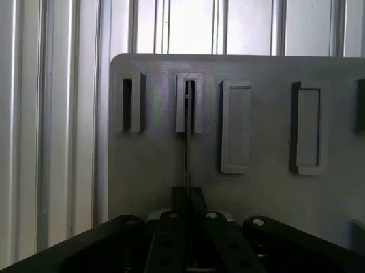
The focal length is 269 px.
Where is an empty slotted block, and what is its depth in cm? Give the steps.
Position in the image: (130, 104)
Opposite edges: (129, 129), (130, 73)
Span in pixels = sqrt((130 - 129)^2 + (129 - 73)^2) = 56 px
Physical span ≈ 3.3 cm
Distance from the camera = focal length * physical span / span in pixels = 269 * 3.3 / 56 = 15.9 cm
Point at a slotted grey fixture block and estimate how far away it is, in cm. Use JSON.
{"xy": [189, 104], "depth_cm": 15.4}
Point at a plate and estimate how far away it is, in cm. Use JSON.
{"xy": [153, 178], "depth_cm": 17.6}
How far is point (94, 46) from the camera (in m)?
0.184
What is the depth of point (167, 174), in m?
0.176
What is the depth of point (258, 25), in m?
0.181
